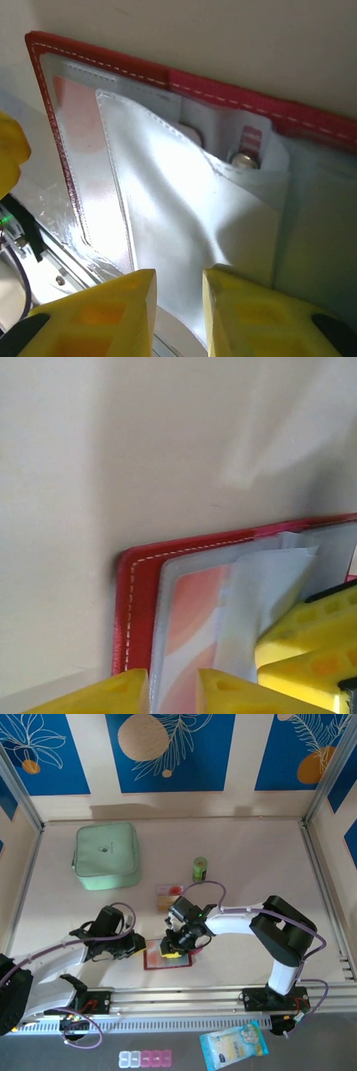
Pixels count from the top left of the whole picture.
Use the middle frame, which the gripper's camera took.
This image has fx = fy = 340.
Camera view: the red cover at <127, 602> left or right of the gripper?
Left.

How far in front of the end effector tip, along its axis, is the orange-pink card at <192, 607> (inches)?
Around 1.0 in.

